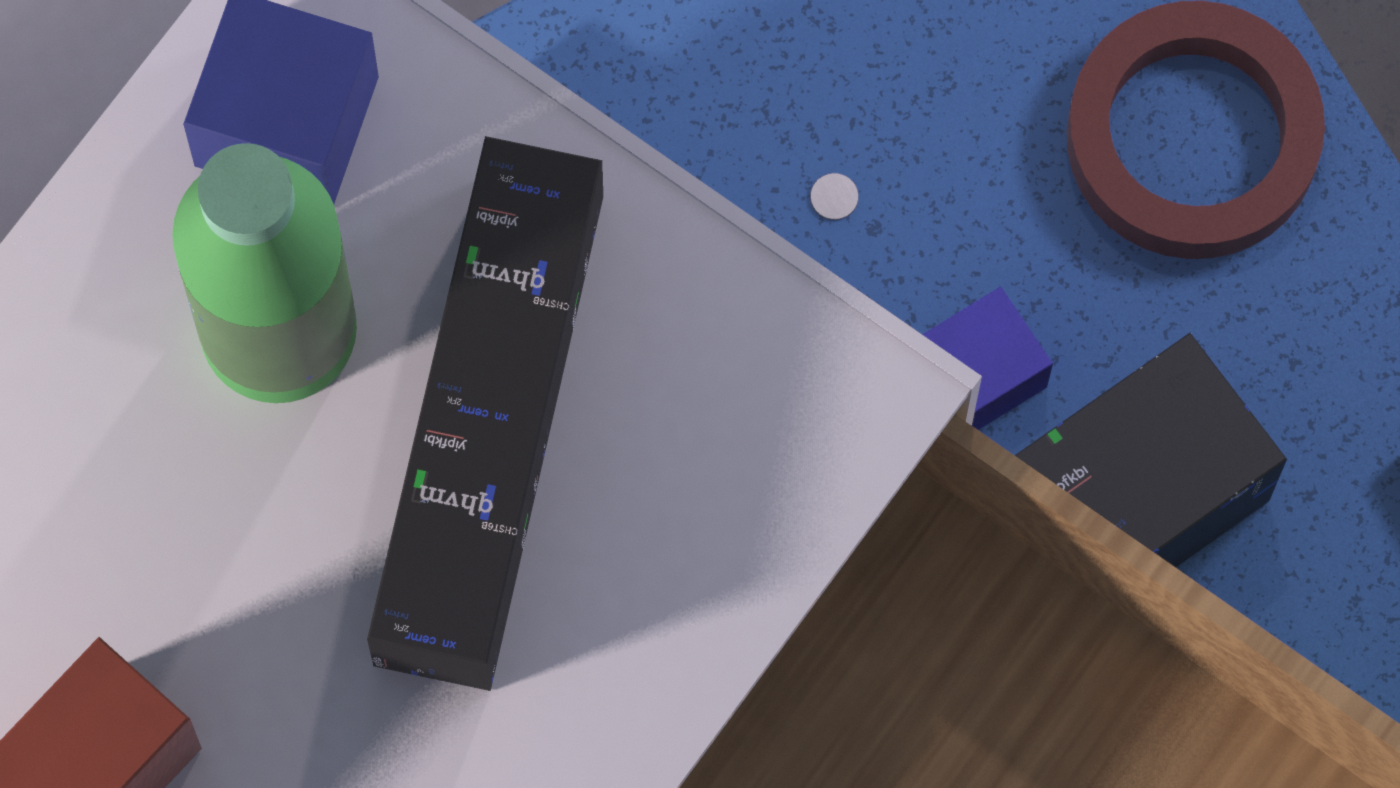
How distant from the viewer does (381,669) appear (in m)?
1.979

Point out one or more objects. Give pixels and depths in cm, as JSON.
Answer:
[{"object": "coin", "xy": [834, 196], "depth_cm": 252.3}, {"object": "bottle", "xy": [265, 275], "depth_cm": 187.7}]

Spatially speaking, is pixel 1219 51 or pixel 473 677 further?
pixel 1219 51

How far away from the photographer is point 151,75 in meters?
2.032

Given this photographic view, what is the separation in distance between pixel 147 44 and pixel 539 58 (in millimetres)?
274

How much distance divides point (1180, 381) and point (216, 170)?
0.679m

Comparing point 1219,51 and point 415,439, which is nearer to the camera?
point 415,439

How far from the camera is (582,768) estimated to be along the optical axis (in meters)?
1.971

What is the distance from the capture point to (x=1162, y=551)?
2419mm

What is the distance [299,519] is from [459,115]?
154 millimetres

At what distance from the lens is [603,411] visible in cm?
200.2

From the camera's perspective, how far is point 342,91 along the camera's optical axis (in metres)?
1.978

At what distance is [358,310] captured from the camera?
79.17 inches

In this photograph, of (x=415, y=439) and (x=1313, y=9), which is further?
(x=1313, y=9)

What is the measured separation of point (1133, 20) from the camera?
8.270 feet

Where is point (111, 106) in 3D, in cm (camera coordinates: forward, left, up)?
(202.9, 20.5, 10.0)

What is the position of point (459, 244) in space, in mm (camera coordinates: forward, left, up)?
(1972, 81, 51)

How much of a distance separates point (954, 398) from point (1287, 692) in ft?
0.515
